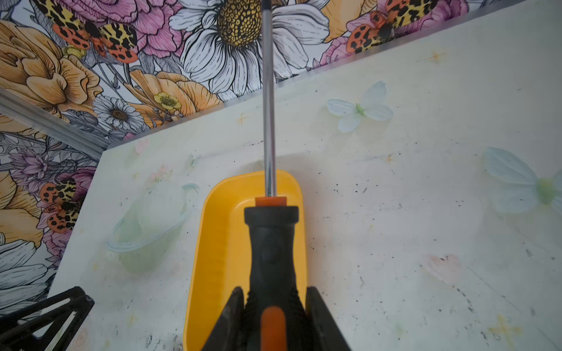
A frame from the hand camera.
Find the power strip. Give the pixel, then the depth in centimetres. no power strip in view
